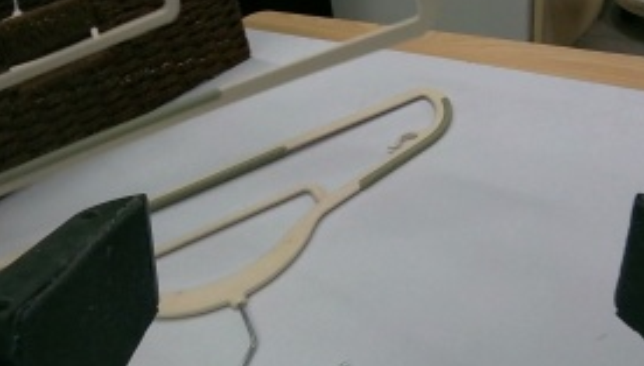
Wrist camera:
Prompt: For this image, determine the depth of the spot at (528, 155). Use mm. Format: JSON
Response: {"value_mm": 329}

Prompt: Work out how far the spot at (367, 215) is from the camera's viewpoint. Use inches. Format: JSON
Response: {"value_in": 12.4}

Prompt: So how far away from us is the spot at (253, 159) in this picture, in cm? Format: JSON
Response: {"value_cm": 38.4}

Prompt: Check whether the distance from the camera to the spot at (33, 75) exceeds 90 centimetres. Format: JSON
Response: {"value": false}

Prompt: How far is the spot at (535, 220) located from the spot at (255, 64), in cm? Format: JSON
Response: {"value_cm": 35.8}

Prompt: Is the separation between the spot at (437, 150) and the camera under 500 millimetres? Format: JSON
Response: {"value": true}

